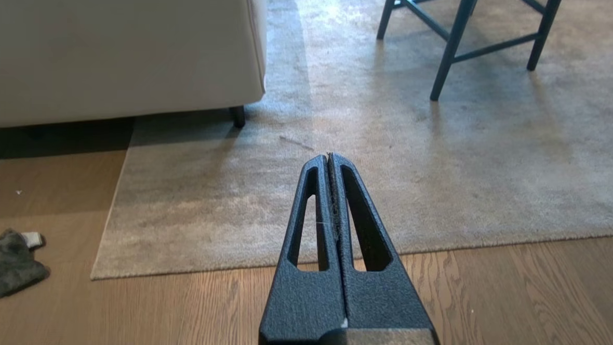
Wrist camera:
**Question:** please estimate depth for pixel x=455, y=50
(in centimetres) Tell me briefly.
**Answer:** In this image, the depth of pixel x=455, y=50 is roughly 95.5 centimetres.

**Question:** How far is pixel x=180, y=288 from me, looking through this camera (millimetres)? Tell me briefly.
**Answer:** The z-distance from the camera to pixel x=180, y=288 is 760 millimetres.

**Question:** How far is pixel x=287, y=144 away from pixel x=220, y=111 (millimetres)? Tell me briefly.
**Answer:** A straight line from pixel x=287, y=144 to pixel x=220, y=111 would be 265 millimetres long.

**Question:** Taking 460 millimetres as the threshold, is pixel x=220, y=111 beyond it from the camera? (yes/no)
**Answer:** Yes.

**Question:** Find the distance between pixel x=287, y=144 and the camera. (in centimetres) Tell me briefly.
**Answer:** The distance between the lens and pixel x=287, y=144 is 98.9 centimetres.

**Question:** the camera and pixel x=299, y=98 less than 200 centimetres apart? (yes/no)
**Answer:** Yes.

